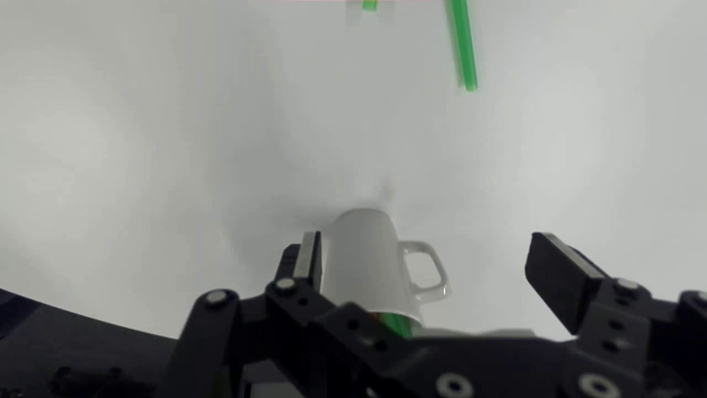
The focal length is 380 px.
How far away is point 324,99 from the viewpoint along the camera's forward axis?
266 mm

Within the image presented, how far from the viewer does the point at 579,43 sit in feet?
0.799

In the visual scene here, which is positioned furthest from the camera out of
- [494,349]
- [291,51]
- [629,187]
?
[629,187]

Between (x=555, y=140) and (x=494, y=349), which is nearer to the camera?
(x=494, y=349)

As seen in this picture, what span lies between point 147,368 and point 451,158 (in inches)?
118.56

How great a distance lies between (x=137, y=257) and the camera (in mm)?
398

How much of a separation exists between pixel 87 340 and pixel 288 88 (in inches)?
104.54

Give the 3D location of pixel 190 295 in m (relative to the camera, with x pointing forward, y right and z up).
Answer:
(0.463, -0.192, -0.119)

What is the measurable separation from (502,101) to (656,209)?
23.3 centimetres

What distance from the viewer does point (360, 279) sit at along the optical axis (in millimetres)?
298

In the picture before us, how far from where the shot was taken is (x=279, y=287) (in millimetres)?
110

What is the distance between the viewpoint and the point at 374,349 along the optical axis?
3.24 inches

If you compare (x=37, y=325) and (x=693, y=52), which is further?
(x=37, y=325)

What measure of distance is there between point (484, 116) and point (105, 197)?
0.324 m

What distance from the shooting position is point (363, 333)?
8.7 centimetres

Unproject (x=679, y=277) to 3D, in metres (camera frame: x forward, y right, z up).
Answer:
(0.480, 0.420, -0.100)

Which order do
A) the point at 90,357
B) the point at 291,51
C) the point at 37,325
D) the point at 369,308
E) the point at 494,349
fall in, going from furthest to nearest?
the point at 90,357 → the point at 37,325 → the point at 369,308 → the point at 291,51 → the point at 494,349

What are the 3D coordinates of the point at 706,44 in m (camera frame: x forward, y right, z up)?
(0.248, 0.235, 0.101)

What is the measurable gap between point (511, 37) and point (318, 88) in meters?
0.128

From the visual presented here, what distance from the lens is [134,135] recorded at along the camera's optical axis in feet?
0.925

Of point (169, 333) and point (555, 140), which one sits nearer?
point (555, 140)

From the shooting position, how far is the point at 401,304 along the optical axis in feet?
0.908

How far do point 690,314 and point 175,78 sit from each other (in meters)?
0.276
